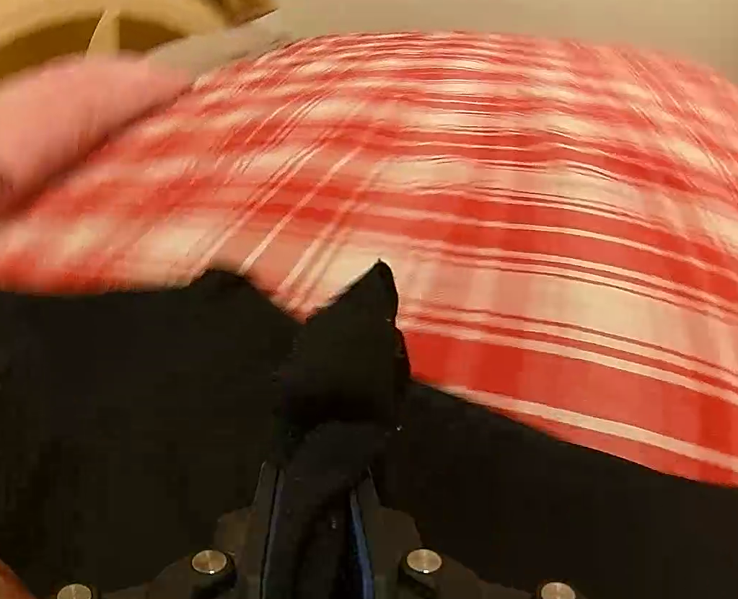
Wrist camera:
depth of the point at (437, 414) The range from the camera to the point at (437, 414) is 199 mm.
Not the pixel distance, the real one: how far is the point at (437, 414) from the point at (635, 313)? As the crow flies, the point at (437, 414) to the point at (635, 313) is 150 mm.
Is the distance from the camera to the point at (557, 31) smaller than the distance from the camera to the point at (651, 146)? Nope.
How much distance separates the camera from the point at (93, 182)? From the viewpoint of this photo, the point at (93, 182) is 556 mm away.
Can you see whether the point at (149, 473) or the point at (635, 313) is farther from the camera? In terms of distance to the camera, between the point at (149, 473) and the point at (635, 313) the larger belongs to the point at (635, 313).
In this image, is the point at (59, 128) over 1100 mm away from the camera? Nope.
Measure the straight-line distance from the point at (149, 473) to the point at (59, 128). Going straight from the point at (149, 473) to the point at (59, 128) covers 658 mm.
